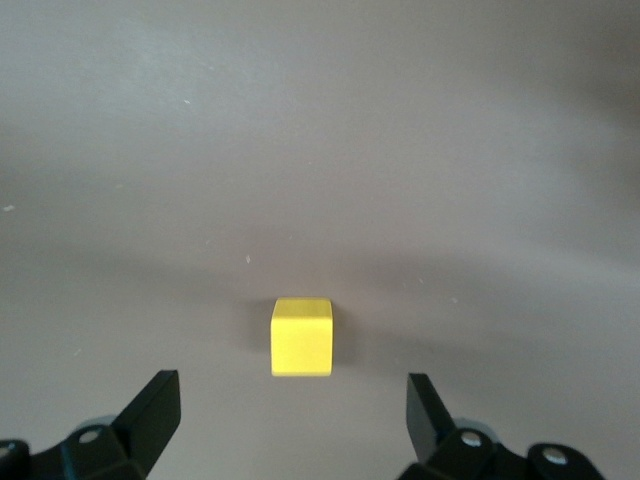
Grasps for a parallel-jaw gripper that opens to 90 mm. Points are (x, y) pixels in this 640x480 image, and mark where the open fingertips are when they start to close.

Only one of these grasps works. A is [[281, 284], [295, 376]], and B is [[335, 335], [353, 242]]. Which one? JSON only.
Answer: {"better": "A", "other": "finger_hits_object"}

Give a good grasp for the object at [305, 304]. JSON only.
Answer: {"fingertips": [[264, 331], [344, 332]]}

